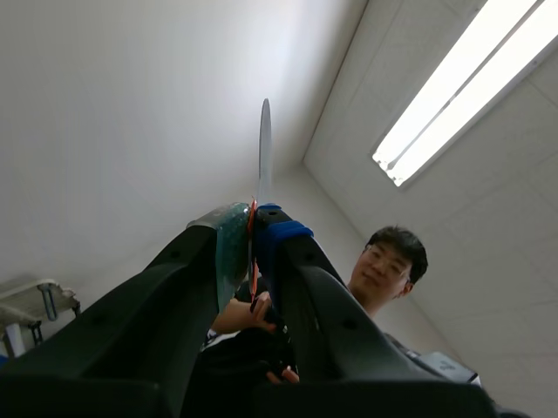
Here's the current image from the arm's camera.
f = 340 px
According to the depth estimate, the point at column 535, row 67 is 3.5 ft from the camera.
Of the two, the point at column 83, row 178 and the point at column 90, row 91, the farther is the point at column 83, row 178.
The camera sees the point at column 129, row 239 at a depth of 6.6 ft.
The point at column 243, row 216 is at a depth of 0.4 ft.
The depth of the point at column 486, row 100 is 4.1 ft.
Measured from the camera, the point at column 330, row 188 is 8.1 ft away.
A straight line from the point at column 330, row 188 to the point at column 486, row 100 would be 4.3 ft long.
